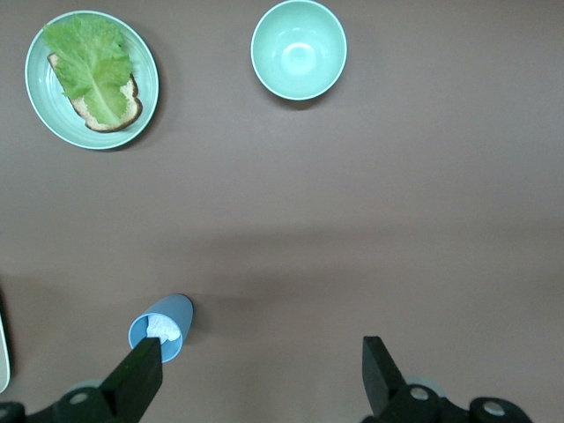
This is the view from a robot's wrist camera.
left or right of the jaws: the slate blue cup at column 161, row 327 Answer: left
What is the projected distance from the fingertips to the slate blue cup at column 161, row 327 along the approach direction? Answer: approx. 36.3 cm
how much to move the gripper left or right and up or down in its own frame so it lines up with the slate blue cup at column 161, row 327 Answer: 18.6 cm left; 14.8 cm down
